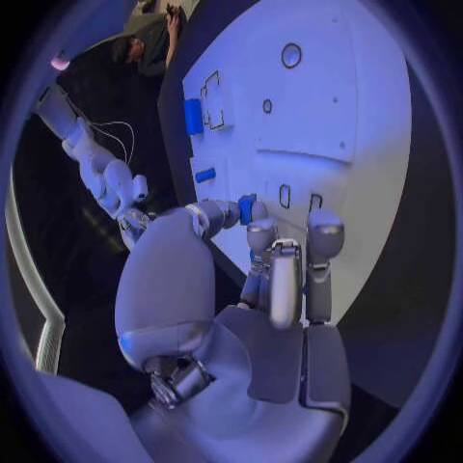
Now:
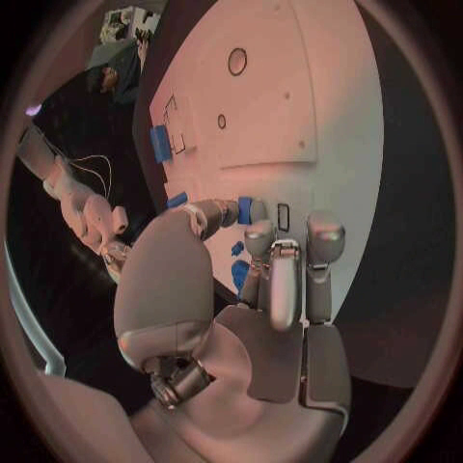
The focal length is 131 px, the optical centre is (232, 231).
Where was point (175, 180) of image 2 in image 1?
[203, 156]
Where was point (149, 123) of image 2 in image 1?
[180, 96]
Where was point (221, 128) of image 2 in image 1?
[265, 112]
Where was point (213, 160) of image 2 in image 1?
[251, 141]
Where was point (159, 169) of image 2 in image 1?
[186, 143]
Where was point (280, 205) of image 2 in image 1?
[313, 196]
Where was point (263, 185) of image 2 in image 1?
[300, 174]
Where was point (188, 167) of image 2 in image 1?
[221, 144]
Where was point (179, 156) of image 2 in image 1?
[213, 133]
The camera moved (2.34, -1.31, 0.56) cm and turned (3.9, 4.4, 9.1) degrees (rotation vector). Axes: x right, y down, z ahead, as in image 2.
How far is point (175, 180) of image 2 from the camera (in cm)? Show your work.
Same point in image 1: (203, 156)
Lens distortion: too large to triangulate
Depth by eye ≈ 27.6 cm
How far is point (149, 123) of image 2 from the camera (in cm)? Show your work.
Same point in image 1: (180, 96)
Lens distortion: too large to triangulate
Depth by eye ≈ 28.2 cm
